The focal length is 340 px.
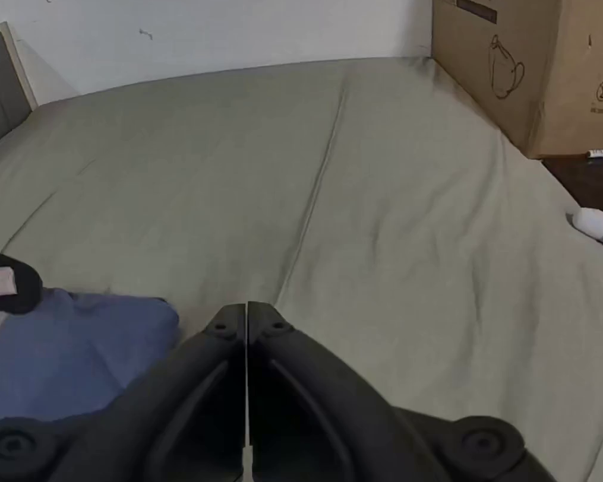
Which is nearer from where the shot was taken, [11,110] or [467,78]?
[467,78]

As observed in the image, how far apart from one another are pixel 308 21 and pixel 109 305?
3.063 ft

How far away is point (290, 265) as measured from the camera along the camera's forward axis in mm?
407

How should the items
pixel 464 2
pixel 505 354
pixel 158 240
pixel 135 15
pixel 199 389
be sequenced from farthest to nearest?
pixel 135 15
pixel 464 2
pixel 158 240
pixel 505 354
pixel 199 389

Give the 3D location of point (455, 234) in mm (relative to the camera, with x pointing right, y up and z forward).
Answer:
(204, 1, 425)

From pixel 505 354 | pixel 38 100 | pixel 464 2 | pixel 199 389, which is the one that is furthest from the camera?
pixel 38 100

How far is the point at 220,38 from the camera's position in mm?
893

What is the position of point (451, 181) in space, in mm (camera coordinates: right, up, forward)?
(237, 82, 498)

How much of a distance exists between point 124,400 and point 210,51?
3.584ft

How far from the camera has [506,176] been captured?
1.630 ft

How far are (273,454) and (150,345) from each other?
0.274m

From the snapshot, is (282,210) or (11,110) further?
(11,110)

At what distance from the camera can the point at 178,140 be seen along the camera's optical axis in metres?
0.640

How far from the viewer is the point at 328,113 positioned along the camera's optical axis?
0.676 m

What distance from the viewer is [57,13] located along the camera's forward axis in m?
0.753

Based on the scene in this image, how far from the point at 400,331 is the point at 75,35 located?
1273mm

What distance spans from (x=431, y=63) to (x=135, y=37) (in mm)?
958

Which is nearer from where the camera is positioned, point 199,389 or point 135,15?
point 199,389

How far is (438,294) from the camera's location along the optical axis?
0.368m

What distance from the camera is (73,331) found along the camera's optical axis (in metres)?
0.323

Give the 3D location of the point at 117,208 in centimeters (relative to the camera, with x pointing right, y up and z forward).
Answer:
(-30.0, 4.4, 49.5)

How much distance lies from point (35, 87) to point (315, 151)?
3.995 ft

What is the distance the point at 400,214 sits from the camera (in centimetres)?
45.8
